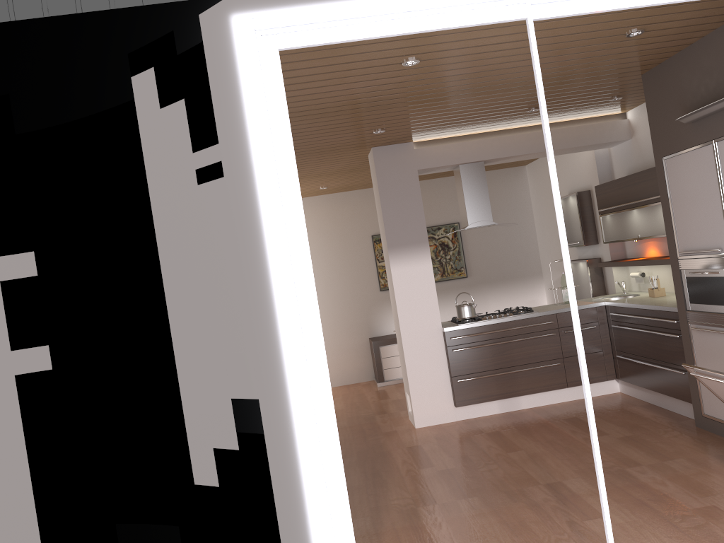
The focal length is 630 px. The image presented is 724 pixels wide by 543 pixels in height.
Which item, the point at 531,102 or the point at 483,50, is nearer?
the point at 483,50

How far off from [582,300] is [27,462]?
5.49 metres

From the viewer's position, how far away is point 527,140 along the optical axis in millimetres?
6070

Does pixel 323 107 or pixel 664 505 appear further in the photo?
pixel 323 107

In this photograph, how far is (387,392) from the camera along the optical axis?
25.7ft

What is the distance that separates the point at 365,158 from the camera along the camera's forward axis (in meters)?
6.49

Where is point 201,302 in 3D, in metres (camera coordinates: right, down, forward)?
(-0.62, 0.12, 2.42)

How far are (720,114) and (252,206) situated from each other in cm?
318

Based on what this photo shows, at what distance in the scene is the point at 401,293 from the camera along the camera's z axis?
5958mm

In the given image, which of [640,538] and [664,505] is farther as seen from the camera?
[664,505]

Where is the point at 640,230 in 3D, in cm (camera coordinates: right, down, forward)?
(252, -37, 566)

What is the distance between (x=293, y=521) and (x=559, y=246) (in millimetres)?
6685

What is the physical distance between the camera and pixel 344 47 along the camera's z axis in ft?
10.5

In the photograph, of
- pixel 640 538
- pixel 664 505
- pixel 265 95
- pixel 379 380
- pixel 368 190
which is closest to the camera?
pixel 265 95

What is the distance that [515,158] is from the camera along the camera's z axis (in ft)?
20.6

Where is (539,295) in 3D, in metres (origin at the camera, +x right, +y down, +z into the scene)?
(2.58, 0.35, 9.08)

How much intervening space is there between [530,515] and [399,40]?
9.05 feet

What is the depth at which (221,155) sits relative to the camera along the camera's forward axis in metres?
2.43

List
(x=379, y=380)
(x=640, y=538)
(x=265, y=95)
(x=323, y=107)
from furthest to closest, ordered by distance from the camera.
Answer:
(x=379, y=380) > (x=323, y=107) > (x=640, y=538) > (x=265, y=95)

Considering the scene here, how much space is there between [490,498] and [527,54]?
9.10 feet

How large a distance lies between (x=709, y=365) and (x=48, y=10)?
456cm

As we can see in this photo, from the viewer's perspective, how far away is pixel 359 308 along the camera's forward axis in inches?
349

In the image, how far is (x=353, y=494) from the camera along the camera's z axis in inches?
175
